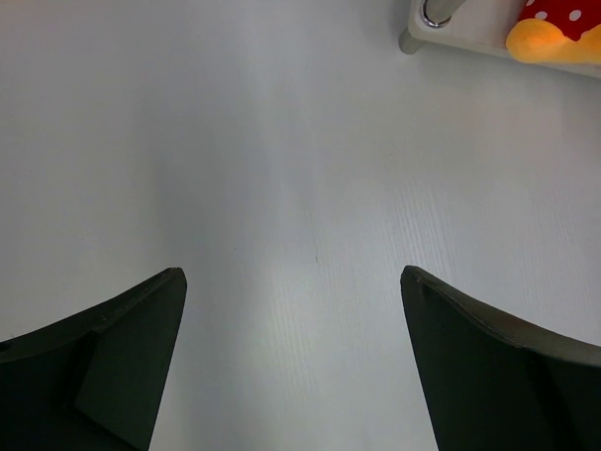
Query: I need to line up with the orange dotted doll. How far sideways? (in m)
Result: Right by 0.215 m.
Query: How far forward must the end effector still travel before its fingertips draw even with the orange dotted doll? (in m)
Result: 0.246 m.
